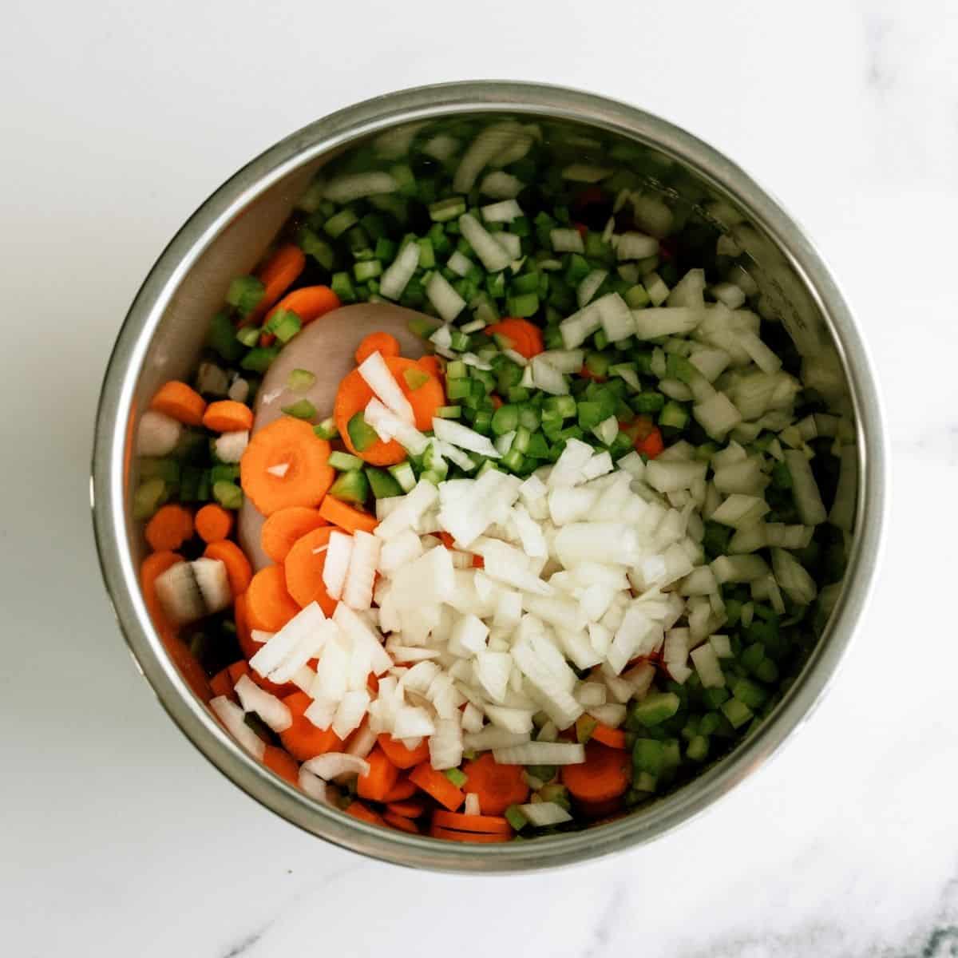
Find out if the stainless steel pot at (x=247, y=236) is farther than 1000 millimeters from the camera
no
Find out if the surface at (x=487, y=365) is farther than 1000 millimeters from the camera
no
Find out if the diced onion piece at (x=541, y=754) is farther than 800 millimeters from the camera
no
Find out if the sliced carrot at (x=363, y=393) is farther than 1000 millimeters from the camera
no
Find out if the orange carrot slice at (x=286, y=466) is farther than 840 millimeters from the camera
no
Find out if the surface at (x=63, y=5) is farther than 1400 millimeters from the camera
no
